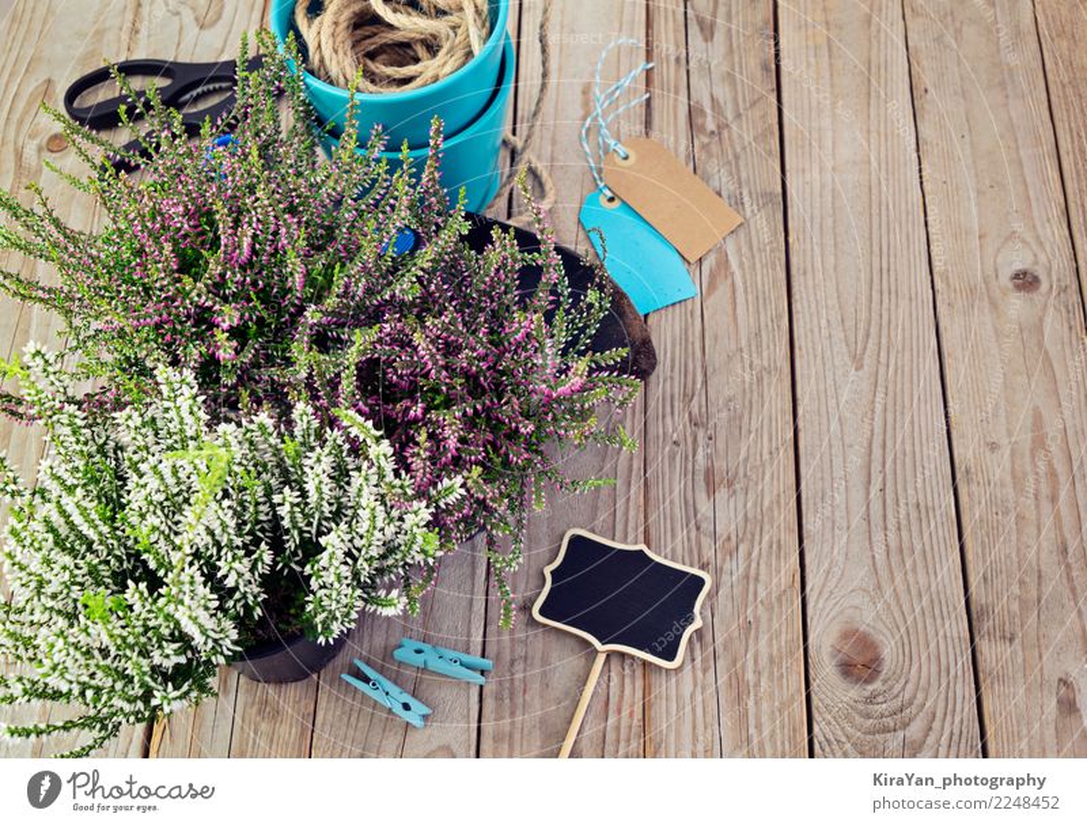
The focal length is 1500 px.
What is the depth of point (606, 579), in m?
0.68
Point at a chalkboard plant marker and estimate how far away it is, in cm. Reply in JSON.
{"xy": [620, 605], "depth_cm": 67.5}
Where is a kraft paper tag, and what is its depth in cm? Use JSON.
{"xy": [669, 197], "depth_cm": 76.5}
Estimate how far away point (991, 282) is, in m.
0.75
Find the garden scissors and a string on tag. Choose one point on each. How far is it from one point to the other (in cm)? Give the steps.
Garden scissors: at (169, 94), depth ≈ 77.2 cm
String on tag: at (609, 113), depth ≈ 78.9 cm
Difference across the image ≈ 22.7 cm
Depth difference = 78.9 − 77.2 = 1.7 cm
Total distance = √(difference across the image² + depth difference²) = √(22.7² + 1.7²) = 22.8 cm
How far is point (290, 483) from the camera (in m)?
0.58
